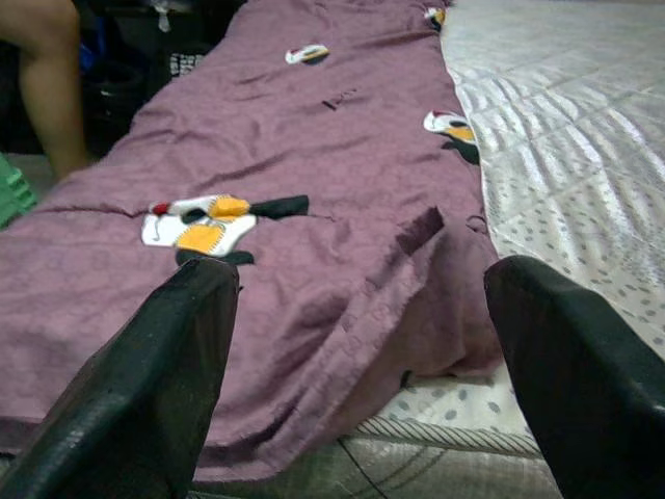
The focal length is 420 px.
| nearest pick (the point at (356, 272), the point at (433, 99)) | the point at (356, 272) |
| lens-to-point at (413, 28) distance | 0.818 m |
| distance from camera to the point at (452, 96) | 0.595 m |
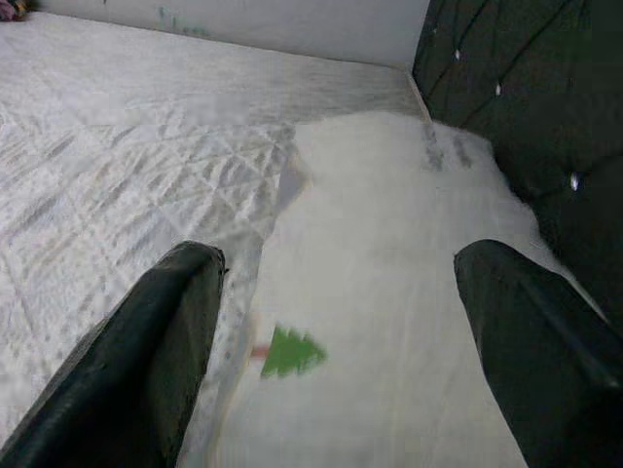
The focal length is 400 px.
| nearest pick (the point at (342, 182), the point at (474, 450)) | the point at (474, 450) |
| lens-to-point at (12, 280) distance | 0.437 m |
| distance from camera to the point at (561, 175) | 0.453 m |
